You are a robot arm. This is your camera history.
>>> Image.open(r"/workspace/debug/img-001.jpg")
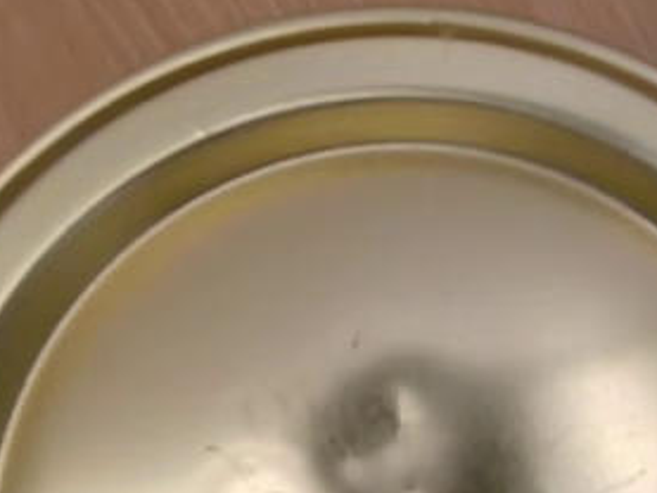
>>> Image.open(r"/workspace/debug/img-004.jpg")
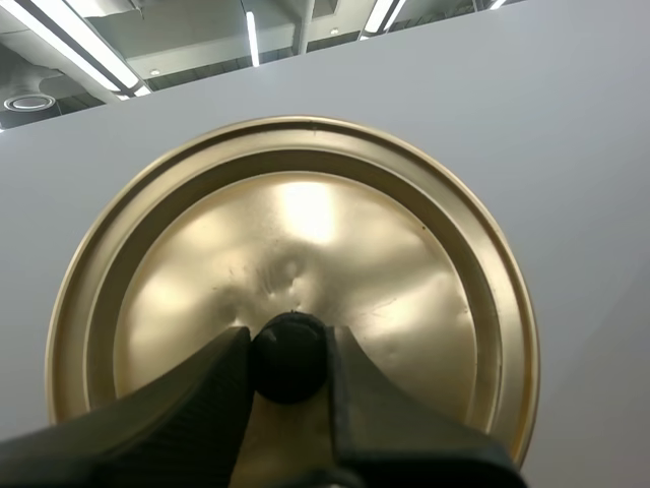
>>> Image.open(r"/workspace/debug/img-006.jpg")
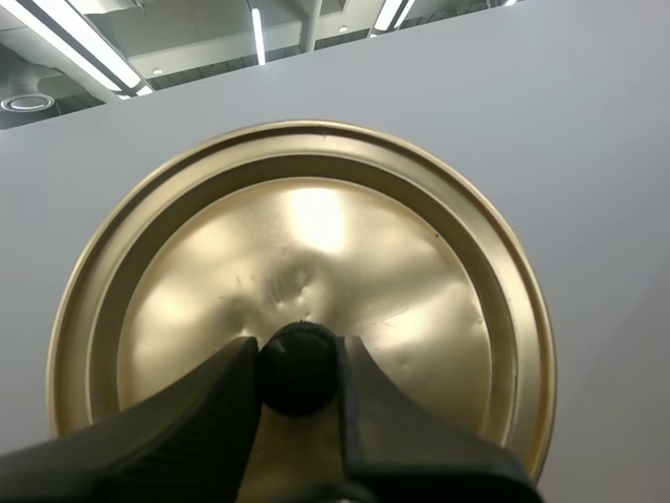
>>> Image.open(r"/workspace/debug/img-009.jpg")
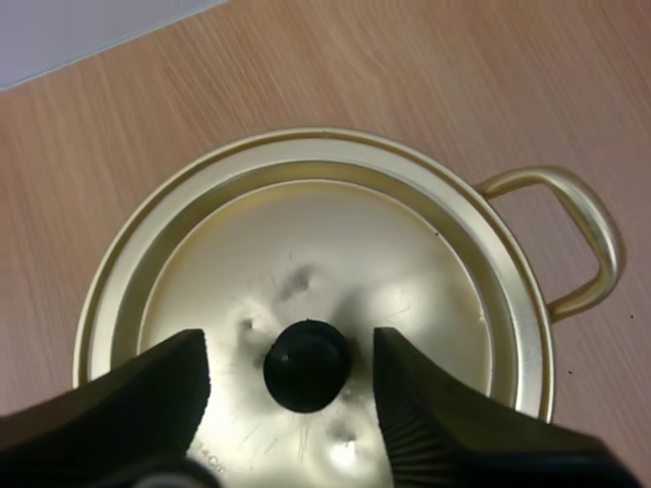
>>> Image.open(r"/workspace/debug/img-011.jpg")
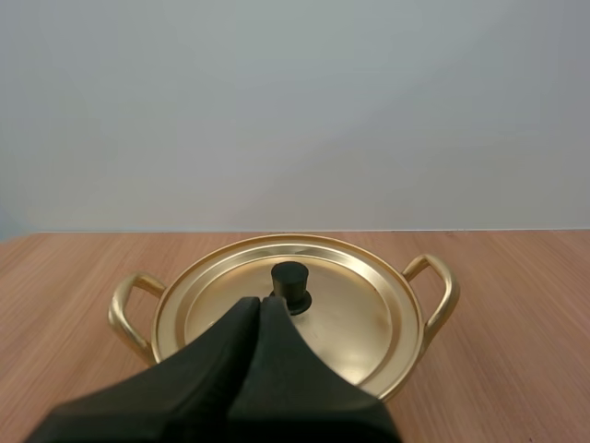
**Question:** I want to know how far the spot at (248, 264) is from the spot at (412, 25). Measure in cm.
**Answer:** 26.7 cm

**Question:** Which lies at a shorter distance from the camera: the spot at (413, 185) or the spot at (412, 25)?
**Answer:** The spot at (412, 25)

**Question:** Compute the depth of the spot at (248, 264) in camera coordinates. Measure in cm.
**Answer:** 28.1 cm

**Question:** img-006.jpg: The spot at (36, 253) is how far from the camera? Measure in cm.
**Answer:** 36.3 cm

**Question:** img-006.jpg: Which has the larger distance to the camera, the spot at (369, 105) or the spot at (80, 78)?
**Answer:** The spot at (80, 78)

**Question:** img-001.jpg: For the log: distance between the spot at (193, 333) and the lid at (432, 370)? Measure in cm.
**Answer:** 4.0 cm

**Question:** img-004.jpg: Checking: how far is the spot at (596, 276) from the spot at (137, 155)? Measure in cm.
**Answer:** 52.7 cm

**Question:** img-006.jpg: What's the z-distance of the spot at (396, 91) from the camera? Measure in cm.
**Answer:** 40.6 cm

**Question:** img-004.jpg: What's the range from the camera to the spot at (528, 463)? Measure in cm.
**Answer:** 48.5 cm

